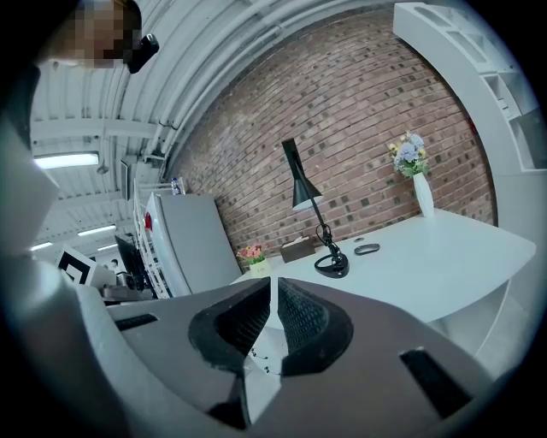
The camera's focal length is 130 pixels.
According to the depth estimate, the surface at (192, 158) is 1352 mm from the camera.
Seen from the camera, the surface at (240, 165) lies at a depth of 1006 mm.
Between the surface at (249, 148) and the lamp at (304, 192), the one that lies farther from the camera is the surface at (249, 148).
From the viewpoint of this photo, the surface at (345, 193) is 679 mm away.
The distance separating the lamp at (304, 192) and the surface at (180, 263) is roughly 882 mm.
